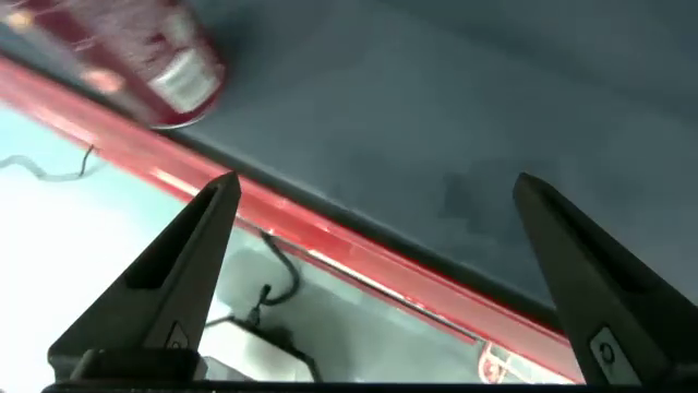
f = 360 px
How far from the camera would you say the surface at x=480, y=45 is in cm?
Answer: 22.3 centimetres
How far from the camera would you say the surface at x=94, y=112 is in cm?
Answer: 22.5 centimetres
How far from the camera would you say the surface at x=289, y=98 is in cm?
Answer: 21.7 centimetres
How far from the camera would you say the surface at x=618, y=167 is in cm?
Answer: 20.0 centimetres
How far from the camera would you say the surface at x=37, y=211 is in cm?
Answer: 116.7 centimetres
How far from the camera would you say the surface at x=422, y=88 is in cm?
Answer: 21.5 centimetres
